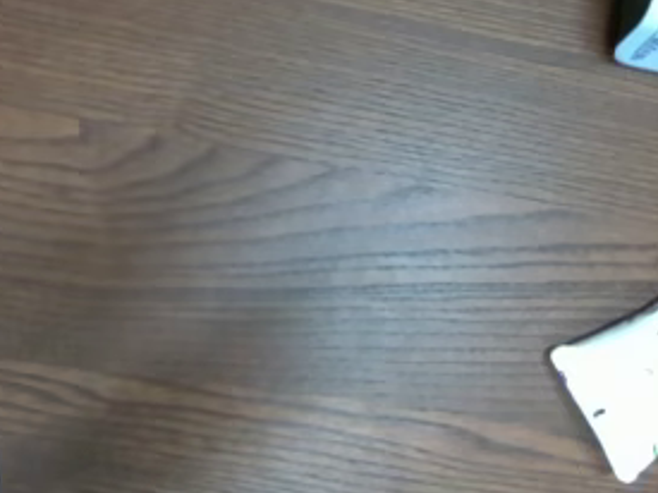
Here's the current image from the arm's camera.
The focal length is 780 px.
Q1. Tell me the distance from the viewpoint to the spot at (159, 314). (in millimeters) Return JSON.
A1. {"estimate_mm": 404}

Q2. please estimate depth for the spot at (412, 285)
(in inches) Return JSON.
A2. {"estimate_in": 16.5}

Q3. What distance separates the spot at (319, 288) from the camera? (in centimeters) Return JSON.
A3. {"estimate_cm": 41.3}

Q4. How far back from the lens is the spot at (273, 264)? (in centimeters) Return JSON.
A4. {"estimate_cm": 41.1}

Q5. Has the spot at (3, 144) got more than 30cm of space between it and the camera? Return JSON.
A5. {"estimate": true}

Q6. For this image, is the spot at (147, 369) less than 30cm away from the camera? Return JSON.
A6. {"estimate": false}

